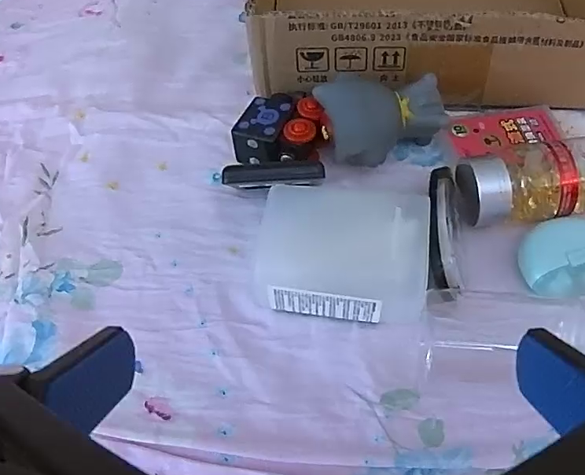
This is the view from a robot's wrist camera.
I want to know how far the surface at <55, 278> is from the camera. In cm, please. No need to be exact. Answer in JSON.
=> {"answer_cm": 31}
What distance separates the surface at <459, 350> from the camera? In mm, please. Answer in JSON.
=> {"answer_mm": 283}
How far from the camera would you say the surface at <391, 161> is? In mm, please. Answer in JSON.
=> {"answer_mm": 359}
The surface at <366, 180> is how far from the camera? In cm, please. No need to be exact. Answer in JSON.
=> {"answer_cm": 35}
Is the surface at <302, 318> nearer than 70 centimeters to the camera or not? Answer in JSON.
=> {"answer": true}
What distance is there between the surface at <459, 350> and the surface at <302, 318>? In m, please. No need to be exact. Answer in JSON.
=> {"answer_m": 0.08}
